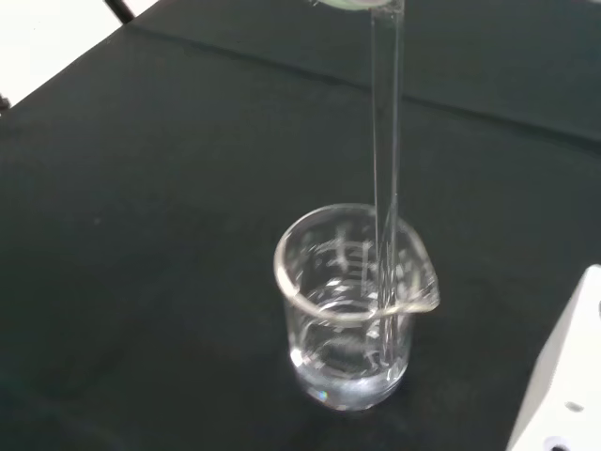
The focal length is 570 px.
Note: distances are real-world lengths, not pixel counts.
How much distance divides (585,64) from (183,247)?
390 millimetres

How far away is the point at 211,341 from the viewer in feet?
1.126

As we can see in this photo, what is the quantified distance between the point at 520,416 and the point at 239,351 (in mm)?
155

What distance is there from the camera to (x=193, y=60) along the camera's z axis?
549 mm

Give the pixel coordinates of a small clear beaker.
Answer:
[352, 305]

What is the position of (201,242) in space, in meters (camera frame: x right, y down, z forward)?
(-0.070, 0.012, 0.395)

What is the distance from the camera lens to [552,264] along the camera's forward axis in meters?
0.370

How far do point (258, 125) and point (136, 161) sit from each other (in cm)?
10.3

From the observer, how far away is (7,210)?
16.71 inches

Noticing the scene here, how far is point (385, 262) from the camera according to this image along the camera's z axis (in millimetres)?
296

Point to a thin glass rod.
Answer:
(385, 169)

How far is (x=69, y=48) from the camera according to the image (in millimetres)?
1981

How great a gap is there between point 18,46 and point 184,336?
6.594 ft

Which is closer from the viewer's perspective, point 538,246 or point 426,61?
point 538,246

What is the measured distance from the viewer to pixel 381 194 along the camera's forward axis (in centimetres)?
41.8

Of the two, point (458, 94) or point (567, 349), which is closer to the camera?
point (567, 349)

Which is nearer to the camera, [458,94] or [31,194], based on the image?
[31,194]

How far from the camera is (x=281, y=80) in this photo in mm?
522

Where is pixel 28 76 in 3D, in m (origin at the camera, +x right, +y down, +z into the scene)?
(-0.889, -0.485, 1.876)
